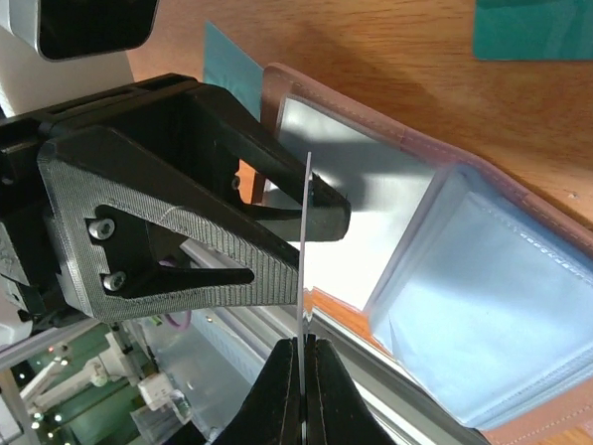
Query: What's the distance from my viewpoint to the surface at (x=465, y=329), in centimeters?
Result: It's 14.0 centimeters away.
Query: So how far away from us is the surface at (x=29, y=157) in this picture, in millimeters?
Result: Close to 116 millimeters.
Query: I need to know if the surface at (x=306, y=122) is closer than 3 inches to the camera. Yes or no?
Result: No
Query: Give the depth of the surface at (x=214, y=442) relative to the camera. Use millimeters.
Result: 53 millimeters.
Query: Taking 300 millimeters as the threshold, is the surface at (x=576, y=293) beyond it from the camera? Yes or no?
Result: No
